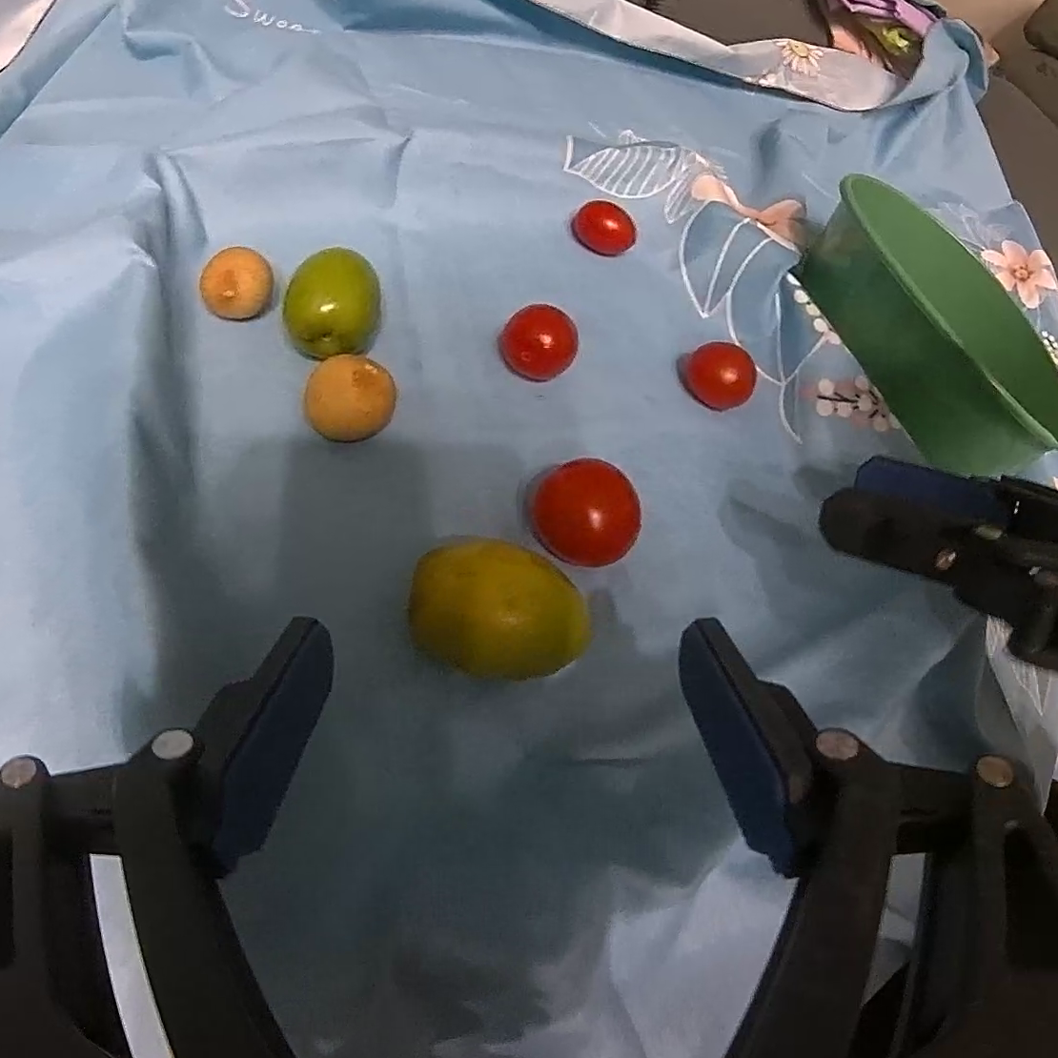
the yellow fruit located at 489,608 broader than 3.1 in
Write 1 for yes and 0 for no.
0

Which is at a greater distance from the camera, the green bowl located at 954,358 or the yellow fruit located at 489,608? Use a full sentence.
Between the green bowl located at 954,358 and the yellow fruit located at 489,608, the one lying at greater depth is the green bowl.

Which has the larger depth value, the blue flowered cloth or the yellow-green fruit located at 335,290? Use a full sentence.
Between the blue flowered cloth and the yellow-green fruit located at 335,290, the more distant from the lens is the yellow-green fruit.

